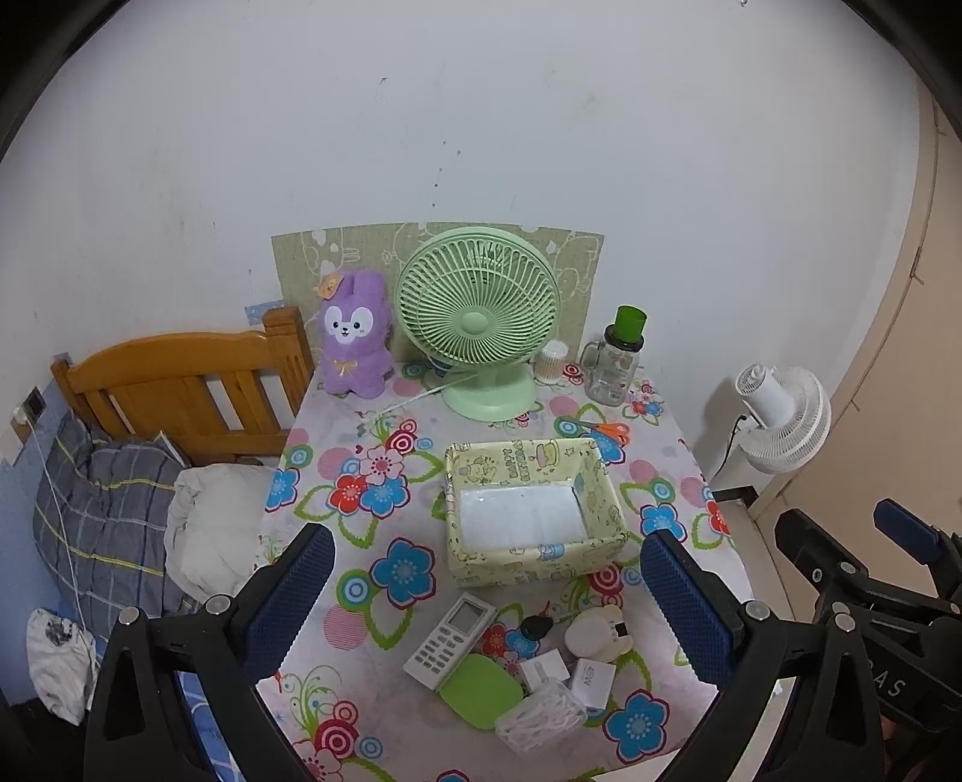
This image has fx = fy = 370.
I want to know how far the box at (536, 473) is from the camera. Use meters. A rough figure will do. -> 0.50 m
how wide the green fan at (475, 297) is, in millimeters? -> 216 mm
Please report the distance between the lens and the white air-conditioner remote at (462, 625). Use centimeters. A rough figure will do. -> 37 cm
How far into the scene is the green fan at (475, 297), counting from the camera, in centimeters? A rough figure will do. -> 43 cm
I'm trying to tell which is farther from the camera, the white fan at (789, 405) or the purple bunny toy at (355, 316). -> The white fan
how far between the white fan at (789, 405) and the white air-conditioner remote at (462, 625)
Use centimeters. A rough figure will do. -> 86 cm
